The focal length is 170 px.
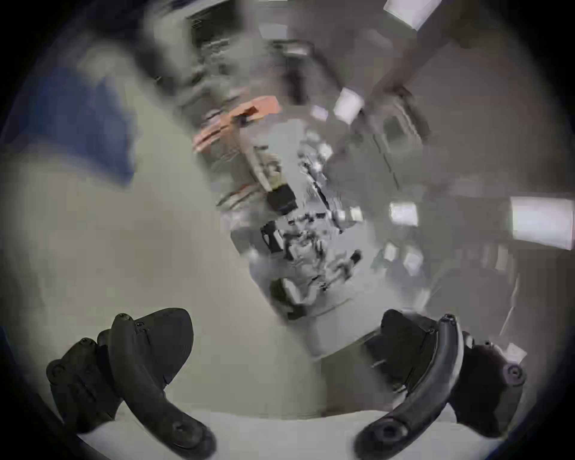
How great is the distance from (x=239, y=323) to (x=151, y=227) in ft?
1.747

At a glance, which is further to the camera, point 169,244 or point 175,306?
point 169,244

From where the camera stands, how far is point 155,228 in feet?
1.737

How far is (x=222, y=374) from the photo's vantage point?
0.363 meters

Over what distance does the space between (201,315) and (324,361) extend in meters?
0.959

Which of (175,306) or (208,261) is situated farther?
(208,261)

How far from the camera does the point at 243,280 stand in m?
0.990

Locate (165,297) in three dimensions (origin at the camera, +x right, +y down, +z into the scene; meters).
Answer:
(-0.369, 0.202, 0.401)

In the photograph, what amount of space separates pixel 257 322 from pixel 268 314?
197 mm

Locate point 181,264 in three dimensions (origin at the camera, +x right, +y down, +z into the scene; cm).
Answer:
(-41.1, 13.1, 56.9)

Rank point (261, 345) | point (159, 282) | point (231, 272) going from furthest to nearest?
point (231, 272) → point (261, 345) → point (159, 282)

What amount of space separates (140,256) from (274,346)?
0.733m

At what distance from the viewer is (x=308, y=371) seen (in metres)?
0.786

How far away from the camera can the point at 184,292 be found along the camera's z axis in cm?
49.2

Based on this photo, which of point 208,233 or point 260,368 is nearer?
point 260,368

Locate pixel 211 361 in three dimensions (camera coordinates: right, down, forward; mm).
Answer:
(-226, 391, 373)

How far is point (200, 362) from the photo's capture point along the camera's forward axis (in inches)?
13.34

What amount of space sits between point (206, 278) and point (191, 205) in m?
0.499

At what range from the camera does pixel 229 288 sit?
0.779m

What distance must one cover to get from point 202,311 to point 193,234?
415 mm

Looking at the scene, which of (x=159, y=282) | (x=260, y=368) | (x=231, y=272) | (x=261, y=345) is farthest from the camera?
(x=231, y=272)

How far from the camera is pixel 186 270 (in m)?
0.576

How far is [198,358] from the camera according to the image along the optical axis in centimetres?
34.5
